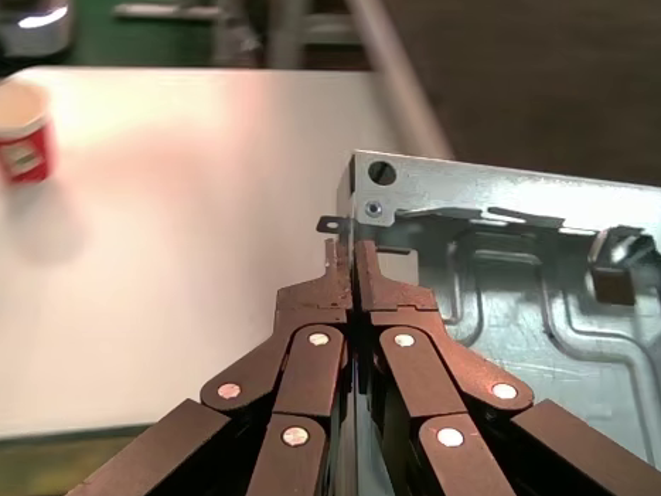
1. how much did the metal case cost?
i can't tell the price of the metal case from a photo.
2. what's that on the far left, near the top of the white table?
it's a red and white cup, seen a bit blurry.
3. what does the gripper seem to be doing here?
gripping the edge of a metal case
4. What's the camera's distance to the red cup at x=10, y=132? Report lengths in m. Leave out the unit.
0.650
